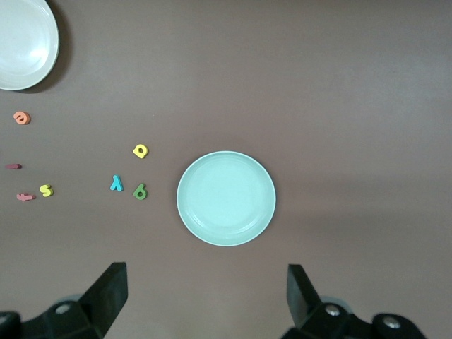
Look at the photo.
I need the width of the blue plate at (227, 194).
A: 45 mm
B: 198 mm
C: 74 mm
D: 121 mm
=> B
Can you measure the blue plate at (227, 194) to the cream-white plate at (29, 28)?
A: 142 mm
B: 76 mm
C: 264 mm
D: 492 mm
=> D
